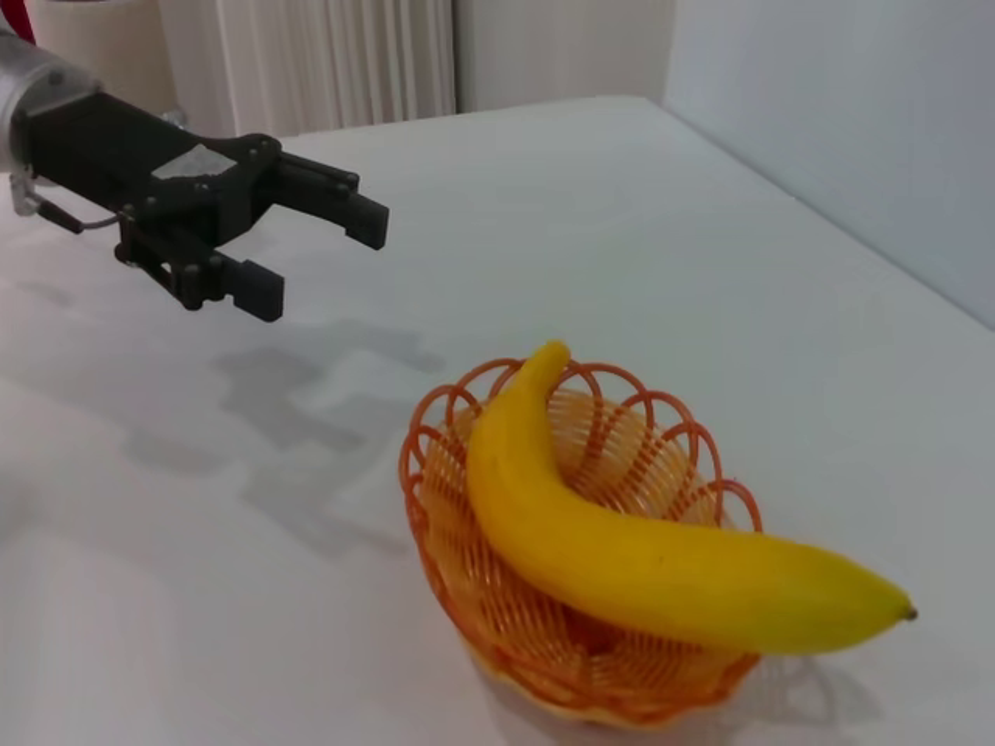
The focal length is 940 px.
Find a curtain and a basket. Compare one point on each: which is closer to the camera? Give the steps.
Curtain: at (325, 62), depth ≈ 142.7 cm
Basket: at (468, 599), depth ≈ 34.4 cm
Depths: 34.4 < 142.7
Answer: basket
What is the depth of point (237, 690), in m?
0.33
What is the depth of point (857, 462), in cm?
42.5
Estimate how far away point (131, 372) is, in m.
0.48
